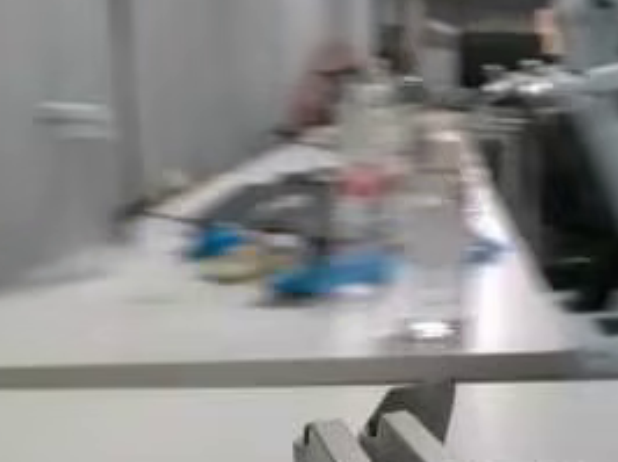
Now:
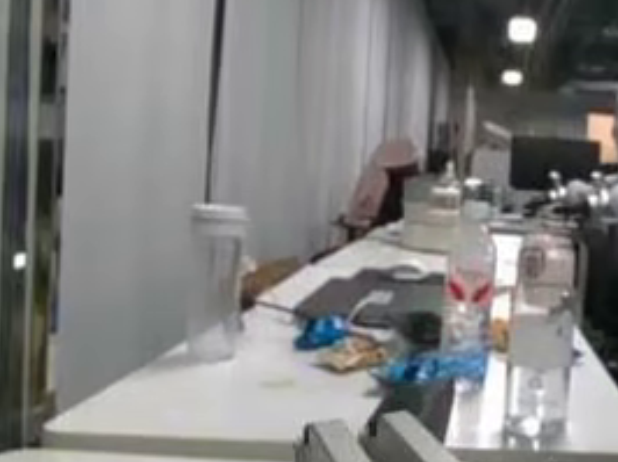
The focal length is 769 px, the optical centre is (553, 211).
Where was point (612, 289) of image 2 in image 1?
[563, 184]
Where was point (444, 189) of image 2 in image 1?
[371, 86]
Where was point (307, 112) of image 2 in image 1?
[234, 16]
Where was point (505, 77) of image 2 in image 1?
out of view
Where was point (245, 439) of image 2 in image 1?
[97, 363]
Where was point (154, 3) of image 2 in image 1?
out of view
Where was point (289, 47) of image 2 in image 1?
out of view
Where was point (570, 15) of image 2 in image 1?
out of view
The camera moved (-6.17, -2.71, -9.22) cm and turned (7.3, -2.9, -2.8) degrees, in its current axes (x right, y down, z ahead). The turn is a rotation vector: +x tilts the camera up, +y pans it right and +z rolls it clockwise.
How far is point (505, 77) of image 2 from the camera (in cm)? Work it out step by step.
In image 1: out of view, so can't triangulate
Depth by eye: about 837.6 cm
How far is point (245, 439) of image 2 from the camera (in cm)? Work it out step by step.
In image 1: (97, 363)
Lens distortion: small
With the camera's turn undone = (97, 363) rotated by (-7.3, 2.9, 2.8) degrees = (126, 440)
Disparity in x = 126 - 245 = -119 px
Pixels from centre = 126 - 553 = -427 px
Depth = (focal length * move right - pixels from centre * move ahead) / disparity = (769 * (-6.17) - (-427) * (-9.22)) / (-119) = (-4744.73 - 3936.94) / (-119) = -8681.67 / (-119) = 73.0 cm
